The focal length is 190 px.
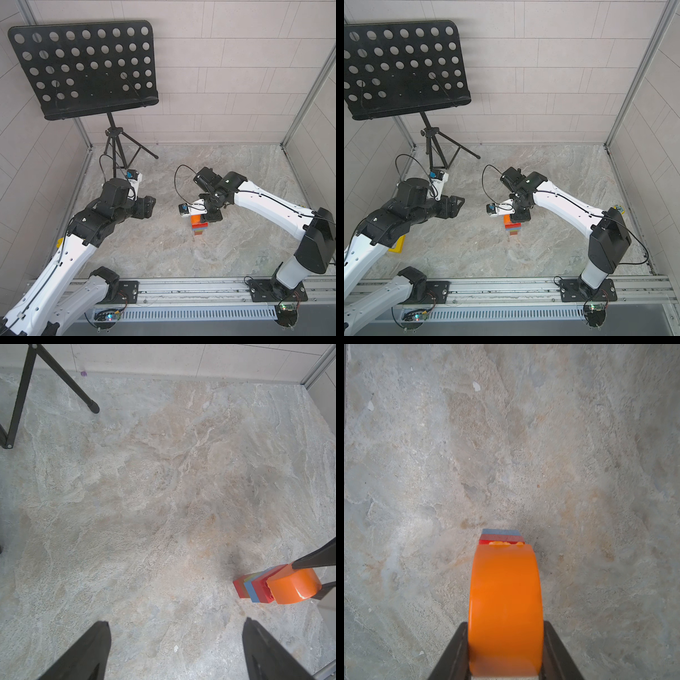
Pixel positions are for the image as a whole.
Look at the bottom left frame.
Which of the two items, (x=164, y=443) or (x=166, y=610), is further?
(x=164, y=443)

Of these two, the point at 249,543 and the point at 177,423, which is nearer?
the point at 249,543

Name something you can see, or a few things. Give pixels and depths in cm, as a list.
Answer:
- orange half-round dome (291, 587): 22.8 cm

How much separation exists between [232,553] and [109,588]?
237mm

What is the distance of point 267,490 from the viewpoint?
17.66 inches

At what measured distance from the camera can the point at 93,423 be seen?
409 mm

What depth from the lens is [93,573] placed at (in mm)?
304

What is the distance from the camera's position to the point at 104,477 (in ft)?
1.21

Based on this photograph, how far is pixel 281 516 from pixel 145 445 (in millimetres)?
351

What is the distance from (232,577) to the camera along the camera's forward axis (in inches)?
13.77

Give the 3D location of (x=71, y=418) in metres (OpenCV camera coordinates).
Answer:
(-0.194, -0.177, 0.402)

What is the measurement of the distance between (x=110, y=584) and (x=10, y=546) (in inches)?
6.14

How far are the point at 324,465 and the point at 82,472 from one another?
64.8cm

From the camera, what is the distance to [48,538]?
12.21 inches

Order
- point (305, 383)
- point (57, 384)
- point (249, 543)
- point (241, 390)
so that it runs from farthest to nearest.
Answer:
point (305, 383) > point (241, 390) > point (57, 384) > point (249, 543)

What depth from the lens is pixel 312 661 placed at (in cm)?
32.3

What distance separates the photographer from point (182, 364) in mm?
534

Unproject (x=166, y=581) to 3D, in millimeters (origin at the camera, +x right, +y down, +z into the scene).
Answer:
(-2, 113, 323)
